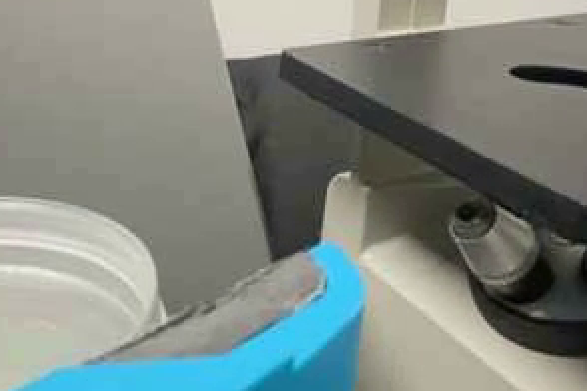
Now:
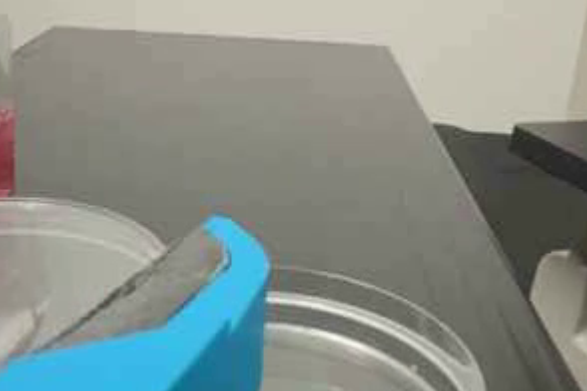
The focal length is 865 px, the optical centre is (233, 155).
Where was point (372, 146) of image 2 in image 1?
[155, 84]
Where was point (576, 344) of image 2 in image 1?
[362, 261]
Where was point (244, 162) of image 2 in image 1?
[11, 112]
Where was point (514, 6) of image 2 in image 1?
out of view
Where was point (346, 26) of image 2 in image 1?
out of view
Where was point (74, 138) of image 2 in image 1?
out of view
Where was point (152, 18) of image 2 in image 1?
out of view
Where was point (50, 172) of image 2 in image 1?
out of view
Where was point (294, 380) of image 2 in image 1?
out of view
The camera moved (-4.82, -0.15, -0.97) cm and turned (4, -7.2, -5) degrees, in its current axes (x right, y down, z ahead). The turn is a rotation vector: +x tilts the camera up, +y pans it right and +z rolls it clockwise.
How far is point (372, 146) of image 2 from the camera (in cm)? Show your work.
Same point in image 1: (155, 84)
Lens distortion: small
With the camera's turn undone = (155, 84) rotated by (-4, 7.2, 5) degrees = (268, 143)
Parallax in x = 268 - 372 = -104 px
Pixels from centre = 268 - 233 = 35 px
Depth = (focal length * move right - pixels from centre * move ahead) / parallax = (865 * (-4.82) - 35 * (-0.97)) / (-104) = (-4169.3 - (-33.95)) / (-104) = -4135.35 / (-104) = 39.8 cm
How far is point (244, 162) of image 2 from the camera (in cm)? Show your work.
Same point in image 1: (11, 112)
Lens distortion: small
With the camera's turn undone = (11, 112) rotated by (-4, 7.2, 5) degrees = (126, 159)
Parallax in x = 126 - 244 = -118 px
Pixels from centre = 126 - 233 = -107 px
Depth = (focal length * move right - pixels from centre * move ahead) / parallax = (865 * (-4.82) - (-107) * (-0.97)) / (-118) = (-4169.3 - 103.79) / (-118) = -4273.09 / (-118) = 36.2 cm
